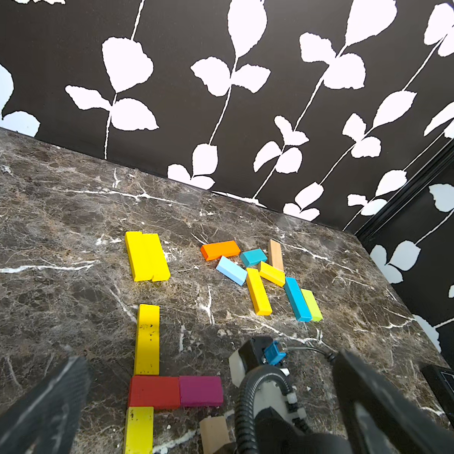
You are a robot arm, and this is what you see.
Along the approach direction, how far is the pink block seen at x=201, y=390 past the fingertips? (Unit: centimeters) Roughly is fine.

Something like 14 cm.

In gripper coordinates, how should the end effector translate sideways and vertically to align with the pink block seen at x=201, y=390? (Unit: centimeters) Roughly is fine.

To line the gripper up with the pink block seen at x=201, y=390 in its own frame, it should move 1 cm to the left and 24 cm down.

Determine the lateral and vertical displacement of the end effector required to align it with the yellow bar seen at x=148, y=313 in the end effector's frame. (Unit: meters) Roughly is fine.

The in-plane displacement from the gripper axis to the yellow bar seen at x=148, y=313 amounts to 0.08 m to the left and 0.19 m down.

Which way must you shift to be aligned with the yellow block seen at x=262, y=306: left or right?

Pretty sure it's right.

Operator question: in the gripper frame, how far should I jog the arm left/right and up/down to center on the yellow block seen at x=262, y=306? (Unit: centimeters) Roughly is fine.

You'd move 10 cm to the right and 26 cm down.

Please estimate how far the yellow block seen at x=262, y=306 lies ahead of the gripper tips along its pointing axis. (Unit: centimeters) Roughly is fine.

About 29 cm, forward only.

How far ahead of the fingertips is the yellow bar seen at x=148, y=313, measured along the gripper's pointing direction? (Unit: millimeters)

Approx. 210 mm.

